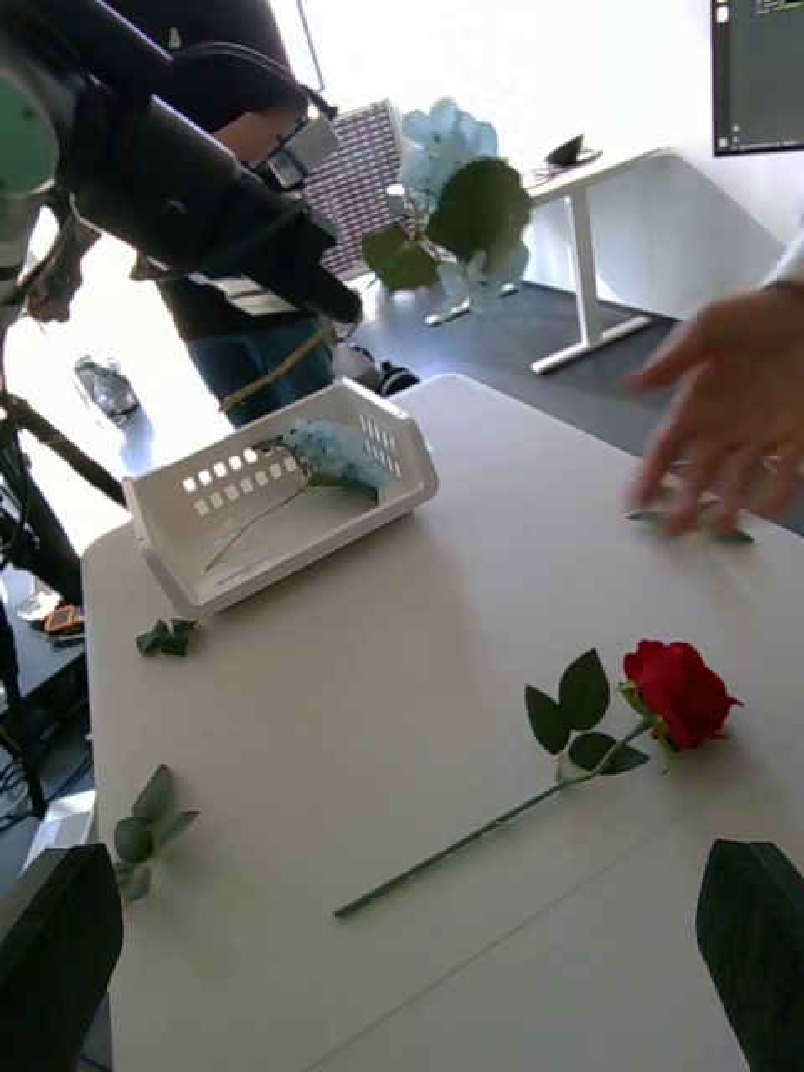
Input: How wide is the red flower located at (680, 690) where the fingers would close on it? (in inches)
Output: Around 2.2 inches, I'd say.
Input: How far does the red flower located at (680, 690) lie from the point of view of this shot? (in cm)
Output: Its depth is about 48.5 centimeters.
